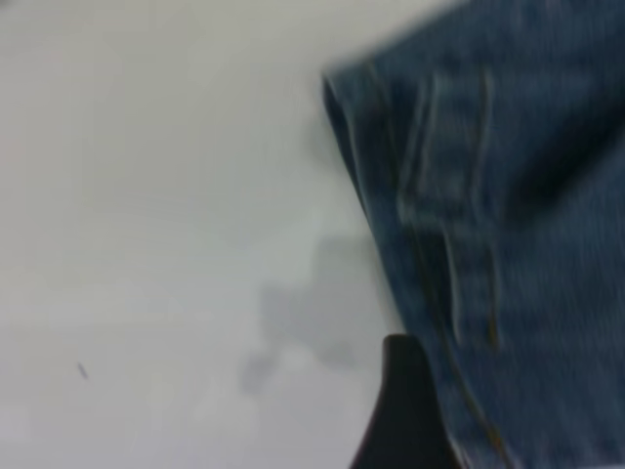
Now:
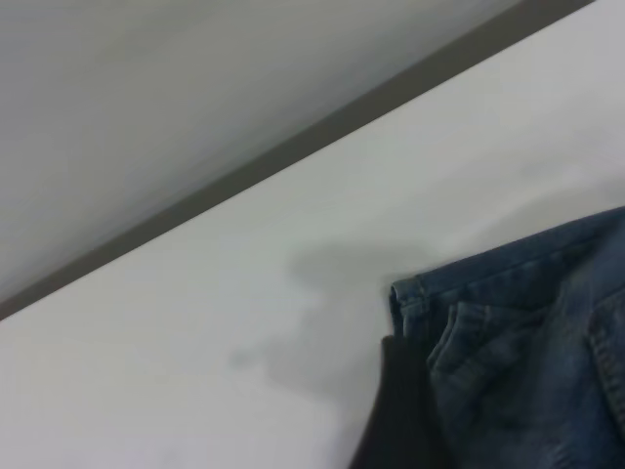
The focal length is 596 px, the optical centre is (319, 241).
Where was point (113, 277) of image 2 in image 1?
out of view
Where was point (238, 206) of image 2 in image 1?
out of view
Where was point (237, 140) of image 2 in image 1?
out of view
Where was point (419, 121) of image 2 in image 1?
out of view
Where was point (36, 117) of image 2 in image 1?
out of view
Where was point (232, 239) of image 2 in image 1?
out of view
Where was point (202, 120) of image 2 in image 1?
out of view
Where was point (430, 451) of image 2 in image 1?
on the gripper
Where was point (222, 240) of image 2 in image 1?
out of view
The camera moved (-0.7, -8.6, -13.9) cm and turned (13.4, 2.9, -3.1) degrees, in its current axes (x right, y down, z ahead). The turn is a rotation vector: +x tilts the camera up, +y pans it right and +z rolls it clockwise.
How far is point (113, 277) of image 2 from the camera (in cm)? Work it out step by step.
Match in image 1: out of view, so can't triangulate
Depth by eye ≈ 38.4 cm
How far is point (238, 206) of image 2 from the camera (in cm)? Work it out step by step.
Match in image 1: out of view, so can't triangulate
Depth by eye ≈ 37.8 cm
